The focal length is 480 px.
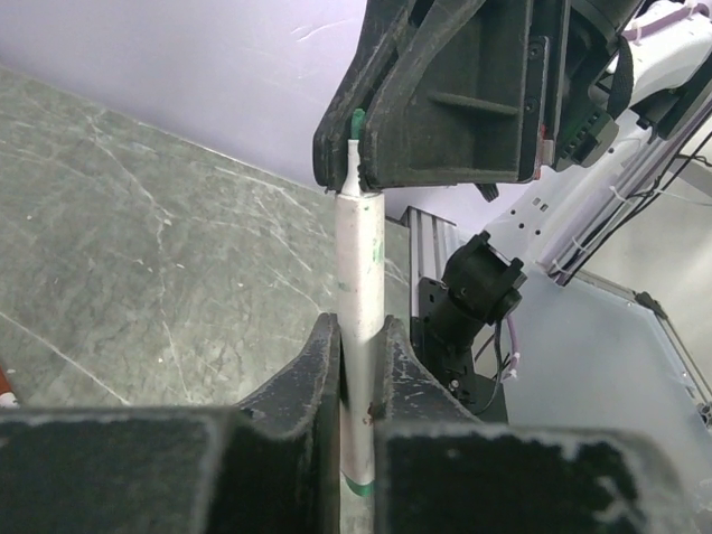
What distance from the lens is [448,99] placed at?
0.138m

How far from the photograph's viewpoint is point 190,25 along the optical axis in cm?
69.6

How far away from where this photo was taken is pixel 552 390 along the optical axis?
620 mm

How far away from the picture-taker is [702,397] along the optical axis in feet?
2.431

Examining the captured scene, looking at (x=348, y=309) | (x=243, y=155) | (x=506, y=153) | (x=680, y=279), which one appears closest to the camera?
(x=348, y=309)

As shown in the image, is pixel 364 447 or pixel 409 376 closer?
pixel 409 376

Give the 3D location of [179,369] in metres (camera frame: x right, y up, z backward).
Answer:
(-0.159, -0.093, -0.448)

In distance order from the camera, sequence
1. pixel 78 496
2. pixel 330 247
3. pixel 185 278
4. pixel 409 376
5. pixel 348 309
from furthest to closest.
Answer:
1. pixel 330 247
2. pixel 185 278
3. pixel 348 309
4. pixel 409 376
5. pixel 78 496

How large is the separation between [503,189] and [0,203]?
685mm

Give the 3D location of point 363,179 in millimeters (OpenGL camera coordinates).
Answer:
(2, 20, -112)

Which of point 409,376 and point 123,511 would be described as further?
point 409,376

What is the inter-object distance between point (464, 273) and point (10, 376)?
420 millimetres

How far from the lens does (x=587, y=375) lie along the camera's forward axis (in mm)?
674

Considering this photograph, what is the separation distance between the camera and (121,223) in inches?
21.96

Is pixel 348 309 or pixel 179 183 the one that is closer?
pixel 348 309

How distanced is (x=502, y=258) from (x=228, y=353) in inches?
11.83

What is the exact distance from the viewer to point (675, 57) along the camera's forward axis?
1.224ft

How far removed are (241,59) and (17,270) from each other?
1.388 feet

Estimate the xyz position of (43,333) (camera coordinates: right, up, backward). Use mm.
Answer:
(-266, -56, -427)

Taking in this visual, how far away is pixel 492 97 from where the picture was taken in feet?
0.527

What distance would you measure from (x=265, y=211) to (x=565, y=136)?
0.467 meters

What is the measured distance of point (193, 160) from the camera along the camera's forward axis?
2.307ft

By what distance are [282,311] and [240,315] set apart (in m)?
0.049
